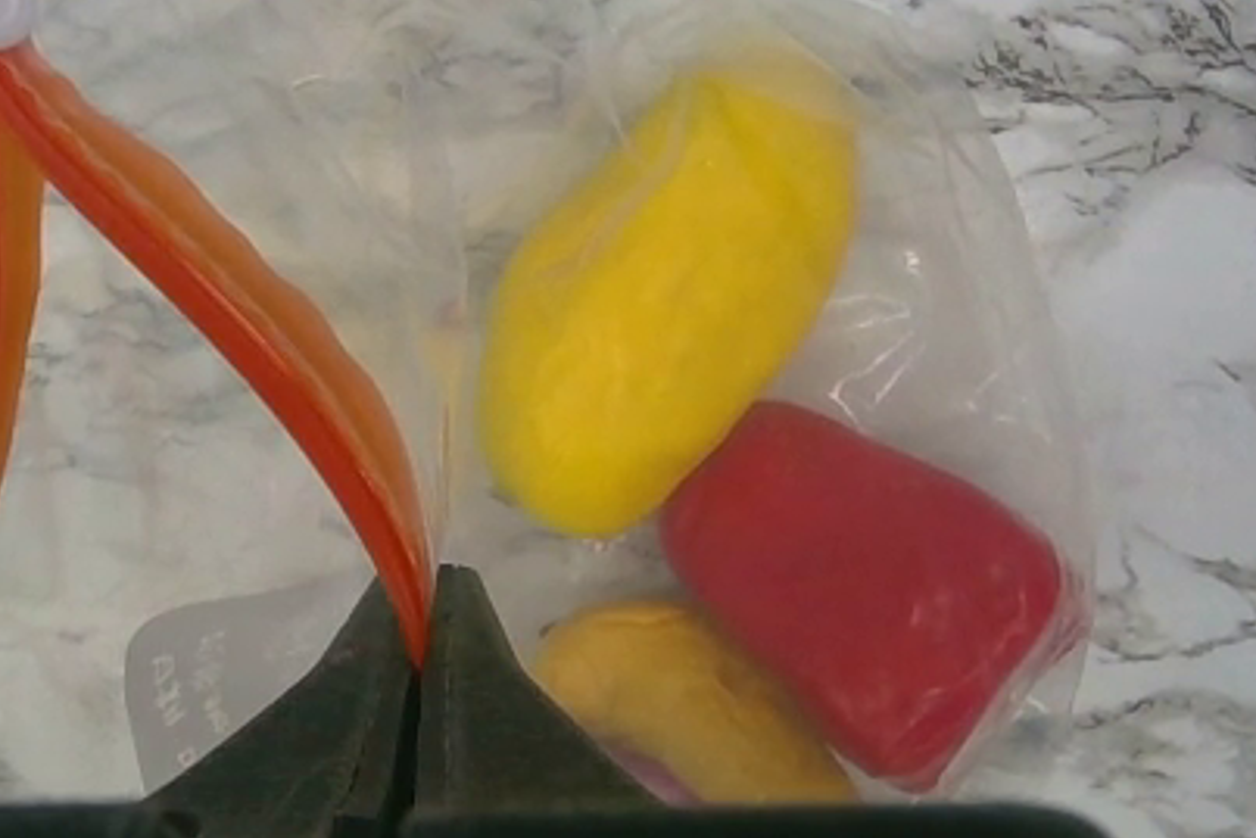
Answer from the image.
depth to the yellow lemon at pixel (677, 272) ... 27 centimeters.
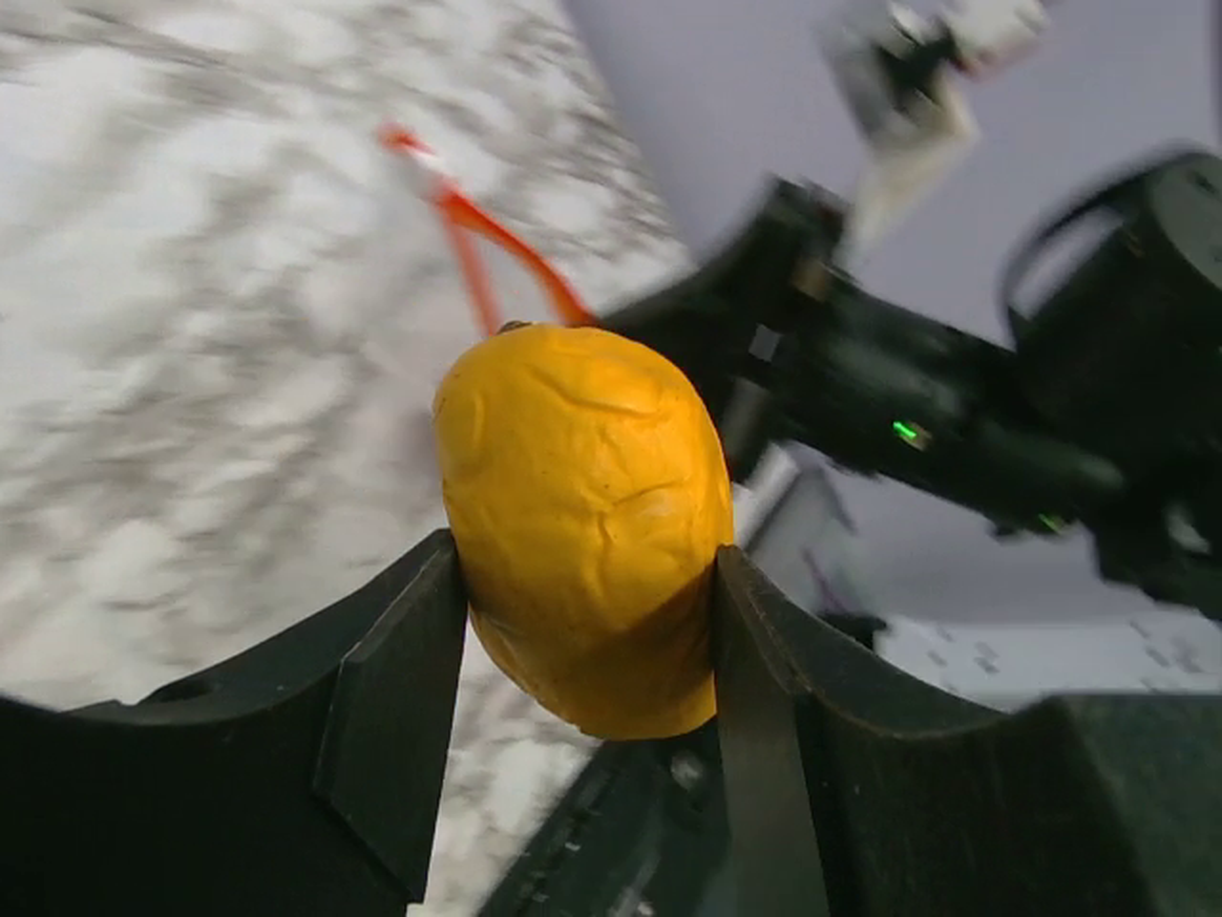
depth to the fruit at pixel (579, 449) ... 12 centimeters.
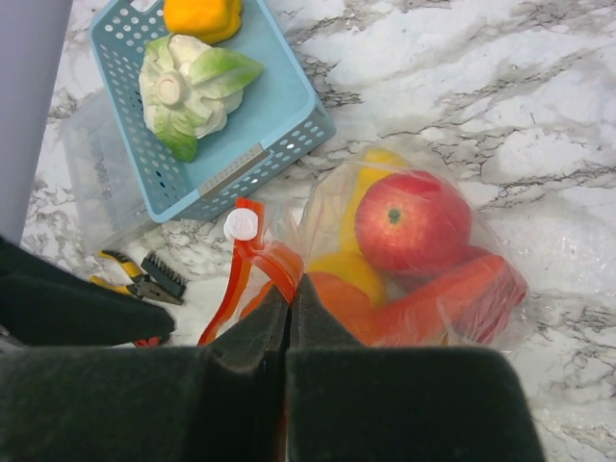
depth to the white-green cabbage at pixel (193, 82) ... 40 centimeters.
